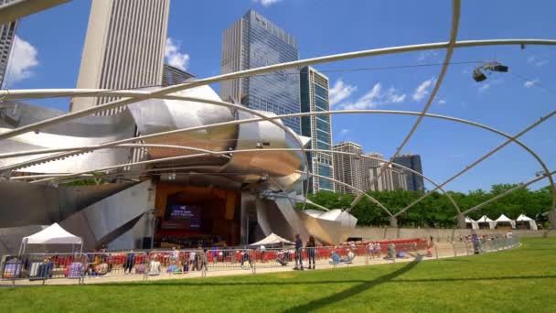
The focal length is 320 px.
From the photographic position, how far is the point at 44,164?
26.1m

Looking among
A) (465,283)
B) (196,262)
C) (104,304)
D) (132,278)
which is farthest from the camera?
(196,262)

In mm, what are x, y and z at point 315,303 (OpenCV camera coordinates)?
(838, 3241, 7023)

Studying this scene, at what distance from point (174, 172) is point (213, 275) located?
19281mm

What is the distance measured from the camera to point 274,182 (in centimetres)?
3688

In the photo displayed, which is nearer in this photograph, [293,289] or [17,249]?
[293,289]

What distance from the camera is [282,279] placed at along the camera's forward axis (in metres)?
10.9

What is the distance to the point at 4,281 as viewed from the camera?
11812mm

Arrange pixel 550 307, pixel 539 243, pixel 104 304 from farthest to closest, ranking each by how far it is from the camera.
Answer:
1. pixel 539 243
2. pixel 104 304
3. pixel 550 307

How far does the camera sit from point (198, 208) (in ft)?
123

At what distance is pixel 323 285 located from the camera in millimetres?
9430

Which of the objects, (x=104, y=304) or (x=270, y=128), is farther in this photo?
(x=270, y=128)

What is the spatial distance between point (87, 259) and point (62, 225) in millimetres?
13213

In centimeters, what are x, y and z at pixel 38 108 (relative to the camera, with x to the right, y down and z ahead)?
(-1896, -381, 2522)

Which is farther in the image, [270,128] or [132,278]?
[270,128]

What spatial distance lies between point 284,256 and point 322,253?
2228mm

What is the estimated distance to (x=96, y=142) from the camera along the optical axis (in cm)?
2620

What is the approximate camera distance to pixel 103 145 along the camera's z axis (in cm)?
1777

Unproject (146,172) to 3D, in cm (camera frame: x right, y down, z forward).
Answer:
(-1211, 148, 2936)

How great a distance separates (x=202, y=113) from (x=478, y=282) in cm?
2043

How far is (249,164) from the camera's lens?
90.7 feet

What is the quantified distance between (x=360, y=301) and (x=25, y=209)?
25.5 metres

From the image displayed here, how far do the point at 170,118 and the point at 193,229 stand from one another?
19.1 metres
